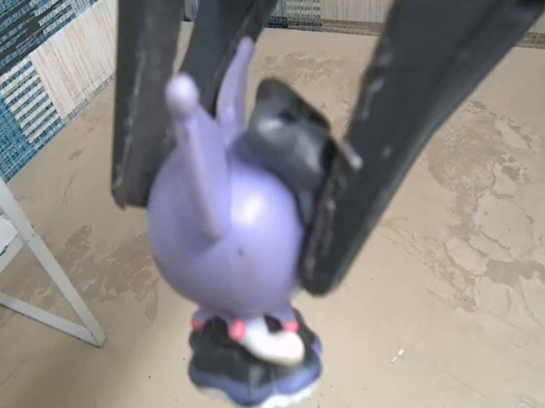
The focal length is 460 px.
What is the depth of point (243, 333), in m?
0.078
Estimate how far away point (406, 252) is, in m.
0.448
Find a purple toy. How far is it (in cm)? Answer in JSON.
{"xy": [225, 216], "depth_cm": 6.8}
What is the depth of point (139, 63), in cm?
7.6
